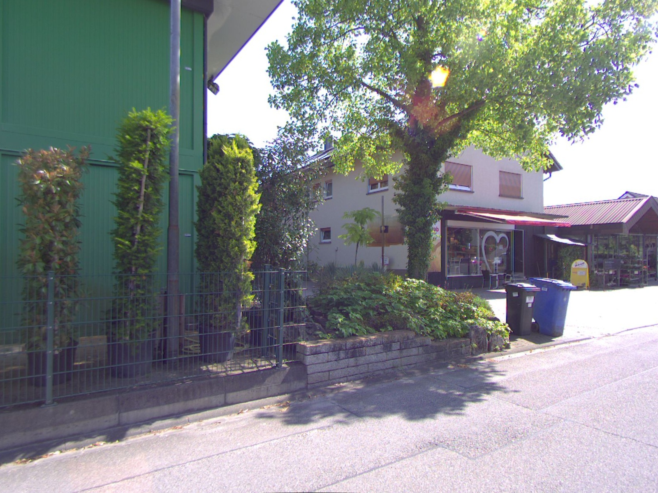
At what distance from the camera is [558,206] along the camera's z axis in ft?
85.5

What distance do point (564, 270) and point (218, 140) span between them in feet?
70.1

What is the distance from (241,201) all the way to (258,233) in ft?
4.13

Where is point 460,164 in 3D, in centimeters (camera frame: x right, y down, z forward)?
(624, -373, 1959)

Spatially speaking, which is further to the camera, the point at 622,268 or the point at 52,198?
the point at 622,268

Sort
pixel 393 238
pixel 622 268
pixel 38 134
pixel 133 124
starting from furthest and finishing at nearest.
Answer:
pixel 622 268, pixel 393 238, pixel 38 134, pixel 133 124

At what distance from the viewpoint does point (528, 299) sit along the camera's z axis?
819 centimetres

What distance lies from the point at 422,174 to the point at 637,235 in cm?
2247

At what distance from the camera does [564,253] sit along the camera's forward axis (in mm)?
21277

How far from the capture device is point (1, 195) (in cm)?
547

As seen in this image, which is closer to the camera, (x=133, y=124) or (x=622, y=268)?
(x=133, y=124)

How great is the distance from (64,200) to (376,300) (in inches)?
179

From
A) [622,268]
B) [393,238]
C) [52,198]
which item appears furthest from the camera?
[622,268]

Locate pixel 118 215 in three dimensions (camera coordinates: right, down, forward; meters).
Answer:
(-1.99, -0.29, 3.74)

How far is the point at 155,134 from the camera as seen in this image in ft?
12.9

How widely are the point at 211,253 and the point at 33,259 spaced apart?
1.77m

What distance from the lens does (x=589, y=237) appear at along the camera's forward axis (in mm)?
22683

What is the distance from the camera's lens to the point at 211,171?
14.7 feet

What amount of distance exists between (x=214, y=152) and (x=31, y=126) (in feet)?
10.7

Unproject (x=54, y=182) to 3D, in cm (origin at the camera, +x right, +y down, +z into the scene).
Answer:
(-242, -54, 347)

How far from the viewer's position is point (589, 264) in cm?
2268

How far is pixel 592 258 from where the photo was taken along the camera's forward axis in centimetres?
2300
